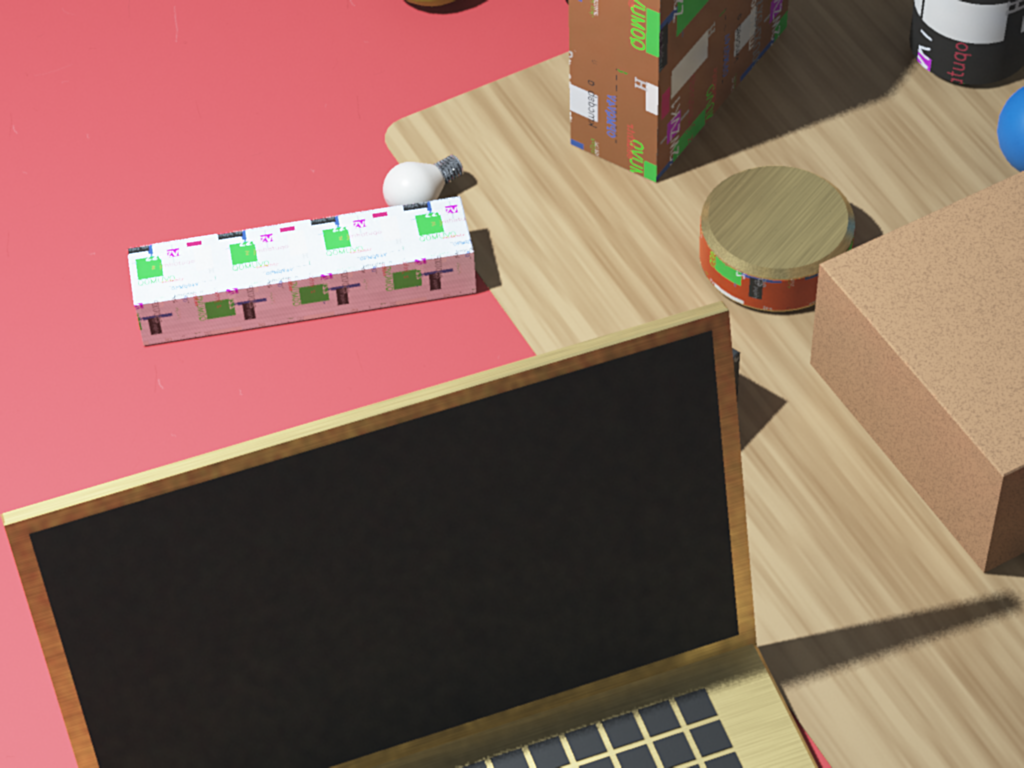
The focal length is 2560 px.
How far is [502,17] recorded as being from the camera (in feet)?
5.153

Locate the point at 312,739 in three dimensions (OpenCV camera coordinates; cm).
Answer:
(-9.4, 16.7, 120.5)

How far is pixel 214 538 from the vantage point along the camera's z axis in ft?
3.682

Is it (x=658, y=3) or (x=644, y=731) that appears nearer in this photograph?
(x=644, y=731)

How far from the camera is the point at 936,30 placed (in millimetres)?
1494

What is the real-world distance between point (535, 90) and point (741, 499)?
40.3cm

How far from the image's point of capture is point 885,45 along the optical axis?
154.4 cm

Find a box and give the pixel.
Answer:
(301, 270)

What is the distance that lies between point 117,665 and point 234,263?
0.322 metres

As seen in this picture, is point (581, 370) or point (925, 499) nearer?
point (581, 370)

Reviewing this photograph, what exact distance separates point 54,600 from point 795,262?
0.476 m

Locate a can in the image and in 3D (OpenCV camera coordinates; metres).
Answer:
(773, 235), at (0.143, -0.081, 1.403)

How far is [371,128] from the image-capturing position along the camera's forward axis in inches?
59.62

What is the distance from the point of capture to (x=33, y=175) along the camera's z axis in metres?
1.498

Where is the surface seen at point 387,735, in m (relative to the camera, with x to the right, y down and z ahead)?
(-0.059, 0.167, 1.219)

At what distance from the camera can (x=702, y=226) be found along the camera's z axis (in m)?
1.414

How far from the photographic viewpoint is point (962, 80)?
1.512m

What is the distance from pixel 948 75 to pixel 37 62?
1.798 ft

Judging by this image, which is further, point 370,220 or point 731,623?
point 370,220
